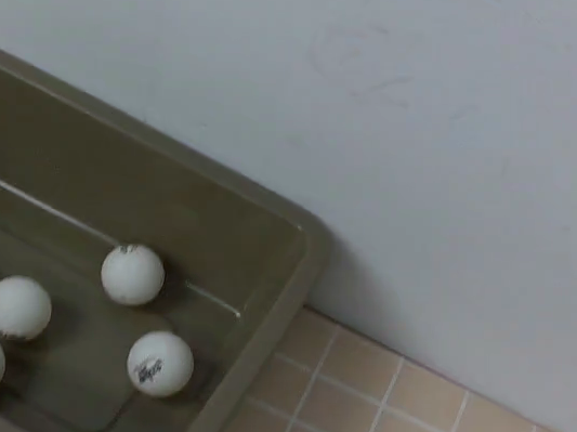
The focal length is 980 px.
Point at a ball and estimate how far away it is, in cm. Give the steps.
Location: (159, 356)
Endpoints: (127, 364), (193, 364)
Apparent size = 193 - 127 = 66 px
True size ~ 3.9 cm
Distance from the camera = focal length * true size / apparent size = 980 * 3.9 / 66 = 57.9 cm
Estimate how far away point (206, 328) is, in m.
0.64
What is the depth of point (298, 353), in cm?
64.4
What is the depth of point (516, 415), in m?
0.65
